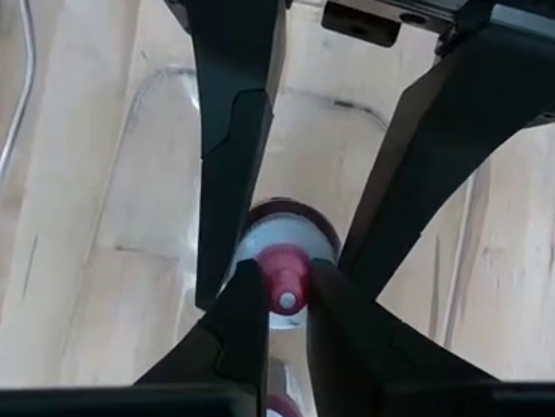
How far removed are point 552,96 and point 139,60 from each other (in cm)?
21.9

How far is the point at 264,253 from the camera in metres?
0.110

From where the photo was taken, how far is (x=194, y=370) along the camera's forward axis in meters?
0.061

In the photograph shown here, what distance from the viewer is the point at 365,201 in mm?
113

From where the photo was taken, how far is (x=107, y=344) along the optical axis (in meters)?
0.241

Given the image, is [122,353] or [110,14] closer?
[122,353]

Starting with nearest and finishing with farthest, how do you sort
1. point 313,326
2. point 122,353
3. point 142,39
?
point 313,326 < point 122,353 < point 142,39

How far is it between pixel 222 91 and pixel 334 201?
0.159m

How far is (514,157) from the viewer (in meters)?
0.253

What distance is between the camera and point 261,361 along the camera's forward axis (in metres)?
0.065

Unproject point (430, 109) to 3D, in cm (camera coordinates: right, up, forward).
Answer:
(2.9, 1.9, 9.3)

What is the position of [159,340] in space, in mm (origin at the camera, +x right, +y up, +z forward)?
(-60, -66, 241)

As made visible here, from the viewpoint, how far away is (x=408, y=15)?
0.107 metres

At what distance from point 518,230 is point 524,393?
0.236 meters

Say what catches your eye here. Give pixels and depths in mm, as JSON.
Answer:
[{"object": "pink nozzle", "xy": [284, 273], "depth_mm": 103}]

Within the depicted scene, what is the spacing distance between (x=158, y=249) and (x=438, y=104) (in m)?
0.184

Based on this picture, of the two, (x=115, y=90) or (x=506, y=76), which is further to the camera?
(x=115, y=90)

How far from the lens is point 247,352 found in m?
0.066
